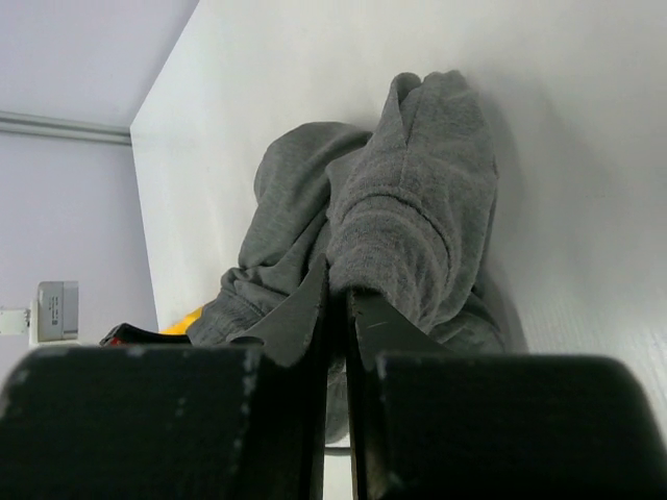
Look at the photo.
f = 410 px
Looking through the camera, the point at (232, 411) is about 38 mm away.
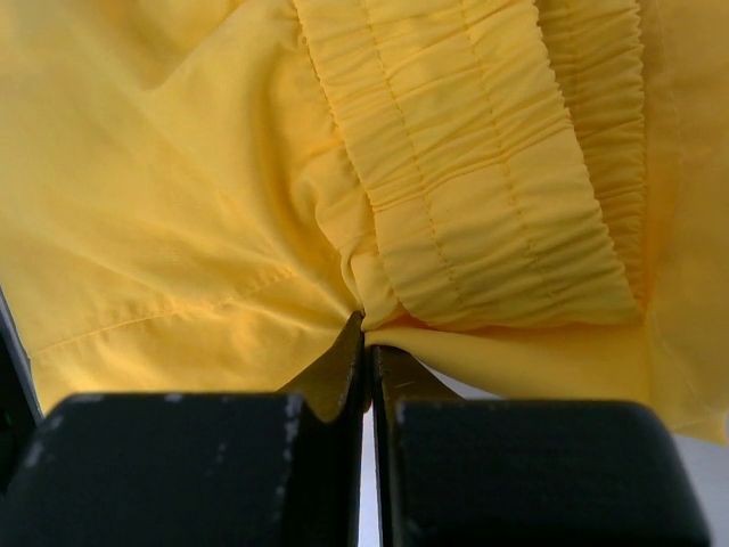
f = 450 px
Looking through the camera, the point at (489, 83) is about 132 mm away.
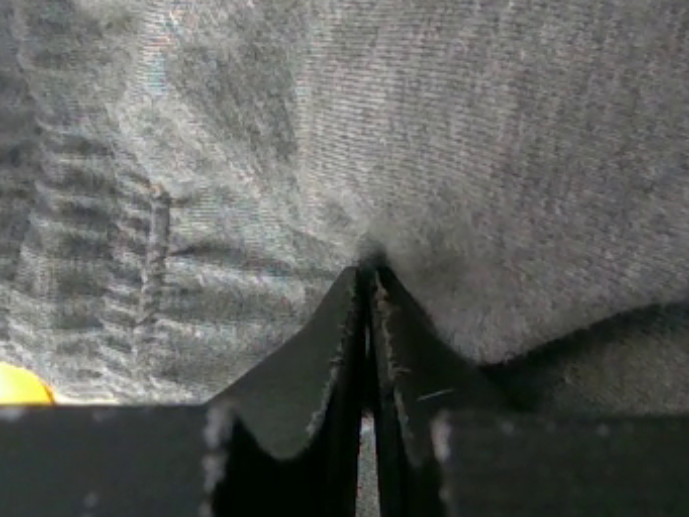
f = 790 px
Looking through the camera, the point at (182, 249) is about 167 mm away.
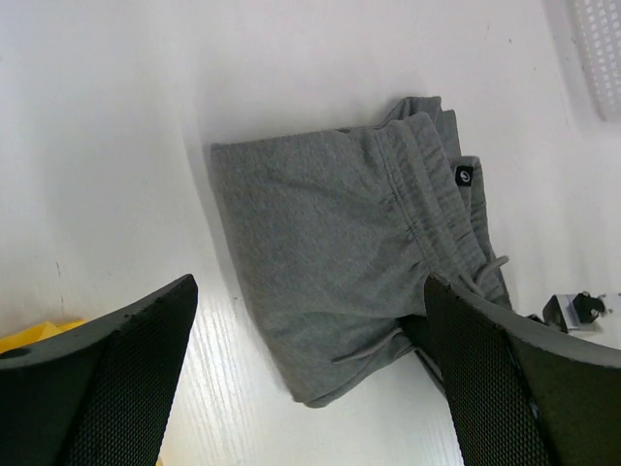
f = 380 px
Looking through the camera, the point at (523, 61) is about 453 mm away.
